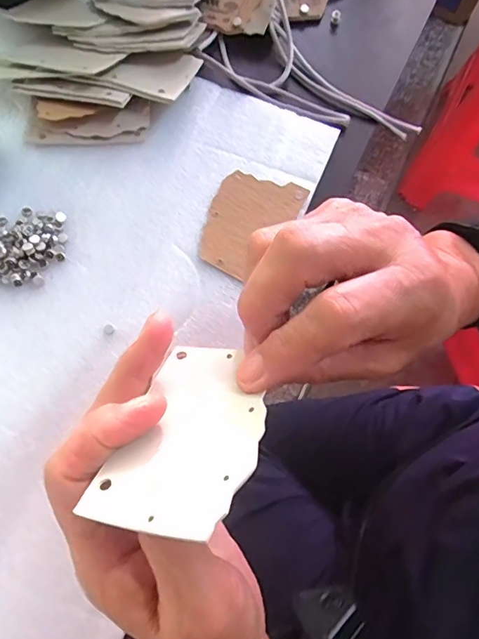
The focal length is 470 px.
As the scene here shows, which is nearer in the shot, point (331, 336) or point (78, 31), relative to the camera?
point (331, 336)

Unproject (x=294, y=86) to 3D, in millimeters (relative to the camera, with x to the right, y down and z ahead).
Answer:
(42, -179, 360)

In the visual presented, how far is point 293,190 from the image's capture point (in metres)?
0.318

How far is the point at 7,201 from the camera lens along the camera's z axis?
1.038 feet

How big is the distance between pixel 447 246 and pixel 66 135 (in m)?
0.263

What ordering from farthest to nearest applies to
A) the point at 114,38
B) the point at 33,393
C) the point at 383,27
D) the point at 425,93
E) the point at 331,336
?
the point at 425,93, the point at 383,27, the point at 114,38, the point at 33,393, the point at 331,336

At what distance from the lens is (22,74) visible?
1.064 ft

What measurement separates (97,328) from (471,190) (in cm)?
95.7

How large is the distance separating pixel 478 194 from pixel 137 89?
2.933 feet

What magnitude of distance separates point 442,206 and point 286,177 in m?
0.889

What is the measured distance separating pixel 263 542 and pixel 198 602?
27.2 centimetres

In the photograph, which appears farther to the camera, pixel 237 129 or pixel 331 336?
pixel 237 129

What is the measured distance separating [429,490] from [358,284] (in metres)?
0.243

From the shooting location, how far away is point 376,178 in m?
1.194

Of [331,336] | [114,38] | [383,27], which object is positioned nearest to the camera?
[331,336]

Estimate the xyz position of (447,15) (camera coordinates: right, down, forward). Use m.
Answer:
(0.589, -0.864, 1.335)

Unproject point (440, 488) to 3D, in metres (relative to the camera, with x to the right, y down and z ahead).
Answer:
(0.145, 0.122, 0.337)

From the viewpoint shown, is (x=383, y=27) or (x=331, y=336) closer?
(x=331, y=336)

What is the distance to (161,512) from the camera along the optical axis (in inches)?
5.87

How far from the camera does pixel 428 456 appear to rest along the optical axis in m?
0.379

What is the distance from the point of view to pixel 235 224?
1.021ft

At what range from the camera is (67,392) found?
11.08 inches

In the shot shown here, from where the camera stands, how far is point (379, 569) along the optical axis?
1.097 ft
